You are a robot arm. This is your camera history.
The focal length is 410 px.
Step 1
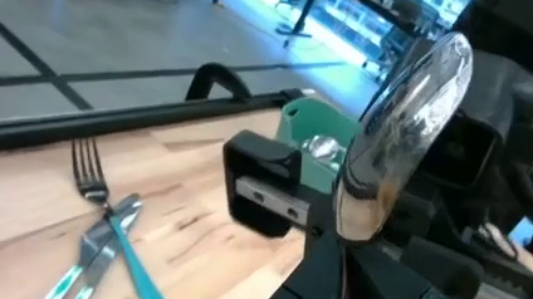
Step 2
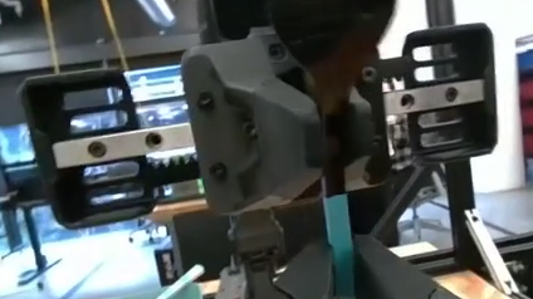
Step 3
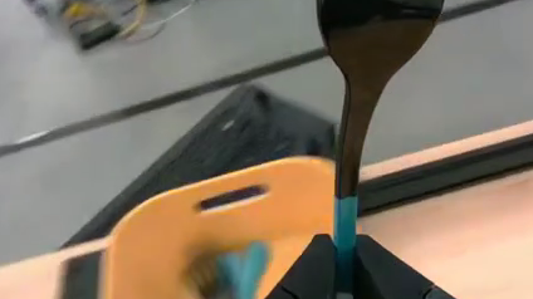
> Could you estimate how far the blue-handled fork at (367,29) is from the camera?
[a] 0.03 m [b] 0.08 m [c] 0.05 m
b
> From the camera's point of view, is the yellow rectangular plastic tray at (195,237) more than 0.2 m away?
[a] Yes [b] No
a
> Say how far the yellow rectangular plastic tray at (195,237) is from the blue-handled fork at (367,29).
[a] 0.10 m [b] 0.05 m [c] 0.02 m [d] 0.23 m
d
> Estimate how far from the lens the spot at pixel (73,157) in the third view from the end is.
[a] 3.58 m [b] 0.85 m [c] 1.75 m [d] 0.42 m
d
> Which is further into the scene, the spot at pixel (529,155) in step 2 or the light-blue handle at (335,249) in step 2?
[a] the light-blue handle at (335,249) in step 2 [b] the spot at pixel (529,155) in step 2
b
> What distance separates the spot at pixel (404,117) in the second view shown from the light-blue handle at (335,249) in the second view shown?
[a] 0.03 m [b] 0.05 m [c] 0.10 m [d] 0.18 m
c
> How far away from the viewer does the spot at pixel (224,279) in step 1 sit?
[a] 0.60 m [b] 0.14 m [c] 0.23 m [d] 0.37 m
d
